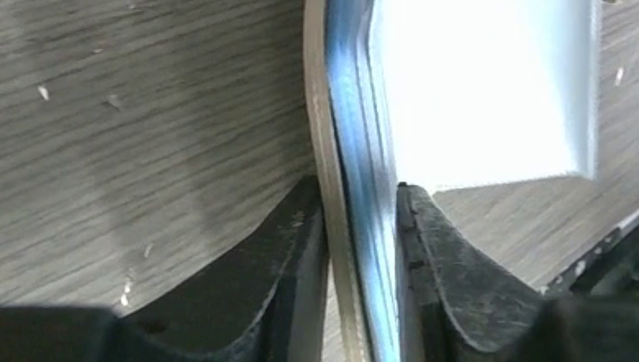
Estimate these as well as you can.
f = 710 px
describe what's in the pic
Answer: Two dark gripper fingers are closed around a thin, layered item with brown and blue edges and a white flap, above a greyish wood-grain surface with small pale specks.
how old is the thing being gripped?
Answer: can't tell from the photo
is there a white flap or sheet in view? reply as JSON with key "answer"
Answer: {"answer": "yes"}
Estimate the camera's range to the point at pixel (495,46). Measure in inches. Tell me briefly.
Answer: 6.6in or so.
